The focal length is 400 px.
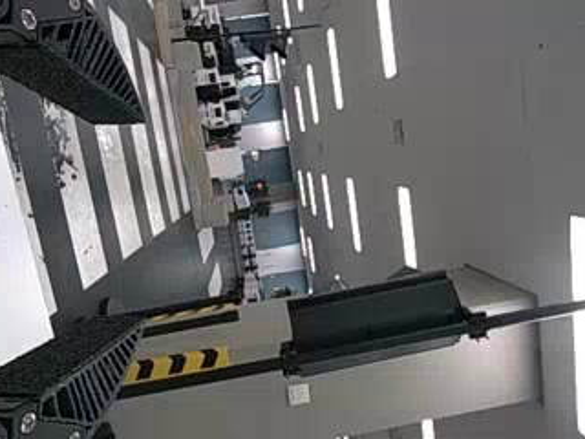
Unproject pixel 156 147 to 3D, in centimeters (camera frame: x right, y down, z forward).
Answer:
(-163.9, -86.9, 472.3)

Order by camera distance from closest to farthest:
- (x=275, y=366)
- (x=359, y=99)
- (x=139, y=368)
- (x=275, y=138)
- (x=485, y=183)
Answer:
(x=275, y=366) → (x=139, y=368) → (x=485, y=183) → (x=359, y=99) → (x=275, y=138)

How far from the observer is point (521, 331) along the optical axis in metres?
2.47

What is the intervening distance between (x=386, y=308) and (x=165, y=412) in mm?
1538

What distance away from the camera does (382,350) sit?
169.8 cm

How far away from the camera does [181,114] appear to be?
6.79 m

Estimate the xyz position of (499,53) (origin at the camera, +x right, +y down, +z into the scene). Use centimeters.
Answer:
(125.9, -100.7, 241.8)

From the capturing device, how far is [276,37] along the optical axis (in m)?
6.27

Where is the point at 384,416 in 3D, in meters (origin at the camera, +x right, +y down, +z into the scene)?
(0.563, 1.205, 2.439)

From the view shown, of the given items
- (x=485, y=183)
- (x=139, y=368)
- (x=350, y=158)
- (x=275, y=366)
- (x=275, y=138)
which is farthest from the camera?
(x=275, y=138)

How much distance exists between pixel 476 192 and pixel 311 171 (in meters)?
7.63

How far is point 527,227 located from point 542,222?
0.13m

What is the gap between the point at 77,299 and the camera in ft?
7.39

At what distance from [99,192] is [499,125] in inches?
107.99

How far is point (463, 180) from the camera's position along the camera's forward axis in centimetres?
308.0

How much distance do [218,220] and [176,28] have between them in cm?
322.4

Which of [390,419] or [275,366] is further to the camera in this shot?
[390,419]

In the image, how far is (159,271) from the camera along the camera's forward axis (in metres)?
4.02

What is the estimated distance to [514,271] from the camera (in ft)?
8.59

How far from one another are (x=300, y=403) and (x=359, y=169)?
412.8cm

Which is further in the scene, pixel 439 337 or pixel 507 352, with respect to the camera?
pixel 507 352

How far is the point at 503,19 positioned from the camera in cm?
234.6
